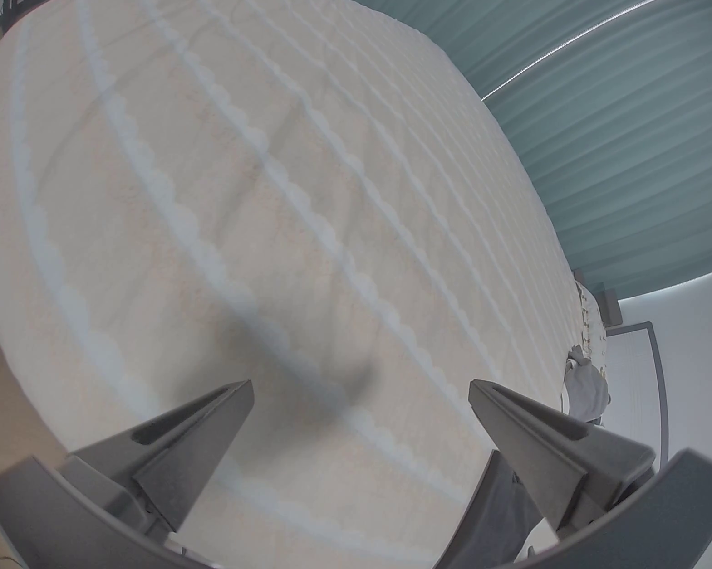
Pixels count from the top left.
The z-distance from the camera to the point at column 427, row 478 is 0.17 meters.
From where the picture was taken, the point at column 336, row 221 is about 0.18 meters away.
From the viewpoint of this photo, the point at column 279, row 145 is 0.16 meters away.
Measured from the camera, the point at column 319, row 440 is 0.13 meters away.
